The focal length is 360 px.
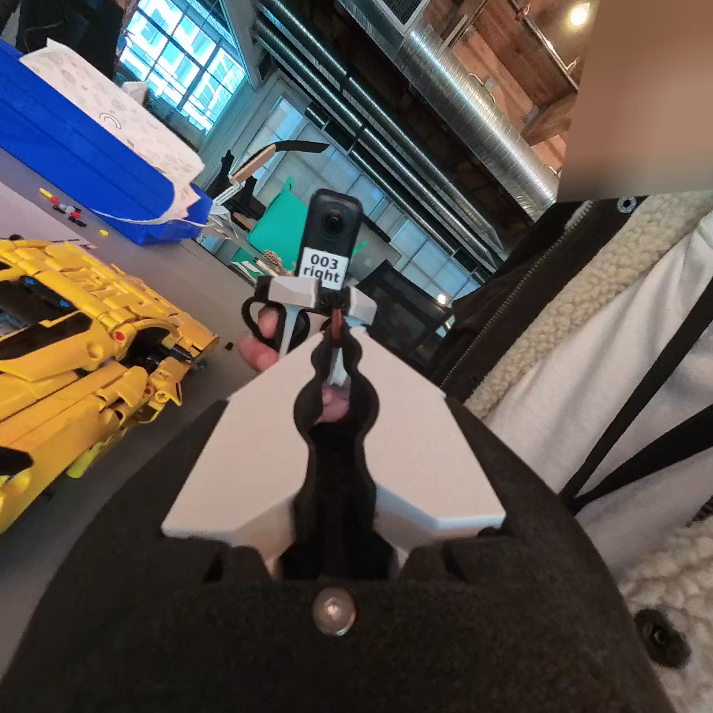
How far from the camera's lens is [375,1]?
284.8 cm

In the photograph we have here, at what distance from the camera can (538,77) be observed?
3.510 meters

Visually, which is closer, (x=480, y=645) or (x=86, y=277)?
(x=480, y=645)

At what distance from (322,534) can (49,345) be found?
0.182m

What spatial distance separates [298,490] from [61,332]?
144 millimetres

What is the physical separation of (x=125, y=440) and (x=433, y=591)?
0.214 m

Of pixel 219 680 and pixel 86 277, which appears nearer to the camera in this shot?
pixel 219 680

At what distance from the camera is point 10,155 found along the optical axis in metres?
0.440

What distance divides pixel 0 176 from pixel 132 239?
14.1cm

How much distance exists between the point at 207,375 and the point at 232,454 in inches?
11.10

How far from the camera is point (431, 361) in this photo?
0.407m

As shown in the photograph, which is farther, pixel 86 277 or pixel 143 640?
pixel 86 277

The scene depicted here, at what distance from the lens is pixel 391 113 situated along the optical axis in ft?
16.699

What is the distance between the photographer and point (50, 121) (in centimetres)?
43.1

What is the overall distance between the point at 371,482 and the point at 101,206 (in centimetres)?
57.8

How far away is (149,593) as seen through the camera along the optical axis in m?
0.053

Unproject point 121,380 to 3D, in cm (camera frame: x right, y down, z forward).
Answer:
(-11.7, 1.3, 17.2)

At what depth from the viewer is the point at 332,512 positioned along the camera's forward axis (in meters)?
0.255

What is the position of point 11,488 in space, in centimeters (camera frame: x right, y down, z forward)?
(-10.9, 4.2, 10.7)

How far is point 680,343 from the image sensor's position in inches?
8.18

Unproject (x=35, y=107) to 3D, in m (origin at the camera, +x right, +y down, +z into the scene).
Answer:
(-0.391, -0.300, 0.424)
